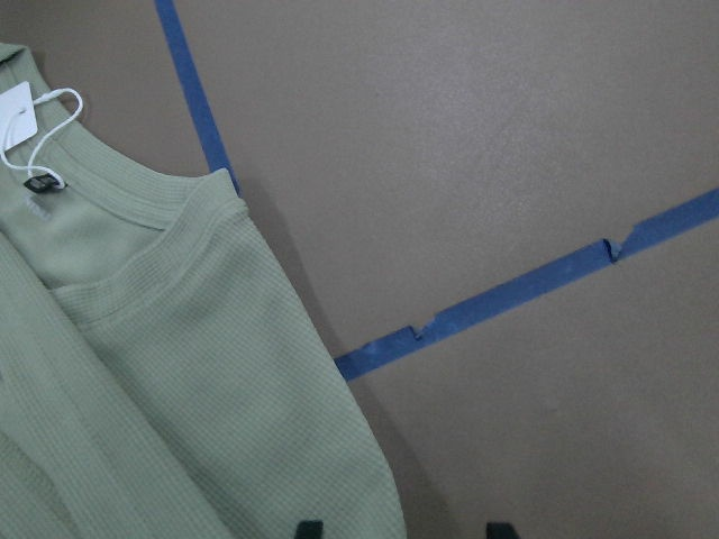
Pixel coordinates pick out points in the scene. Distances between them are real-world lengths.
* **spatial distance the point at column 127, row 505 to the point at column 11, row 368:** 3.3 in
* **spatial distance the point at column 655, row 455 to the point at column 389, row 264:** 4.3 in
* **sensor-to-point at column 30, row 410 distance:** 8.4 in
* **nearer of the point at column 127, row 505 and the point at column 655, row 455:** the point at column 655, row 455
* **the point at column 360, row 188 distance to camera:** 8.6 in
